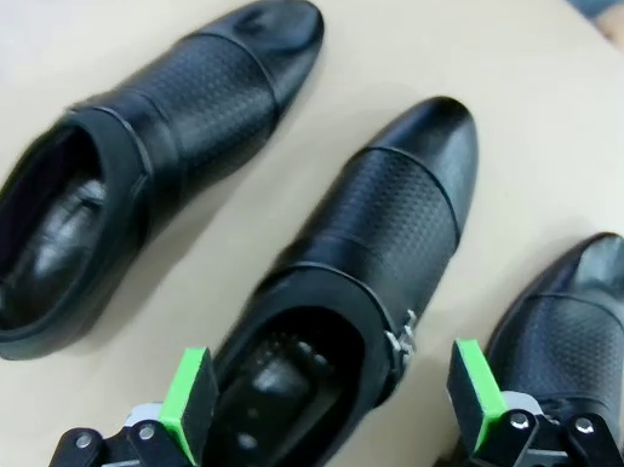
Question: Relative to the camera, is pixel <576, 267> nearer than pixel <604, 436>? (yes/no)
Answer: No.

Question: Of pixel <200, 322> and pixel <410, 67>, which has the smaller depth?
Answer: Pixel <200, 322>.

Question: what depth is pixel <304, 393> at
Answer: About 18 cm.

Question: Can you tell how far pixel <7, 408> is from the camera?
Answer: About 23 cm.

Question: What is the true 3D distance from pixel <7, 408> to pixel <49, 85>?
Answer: About 22 cm.

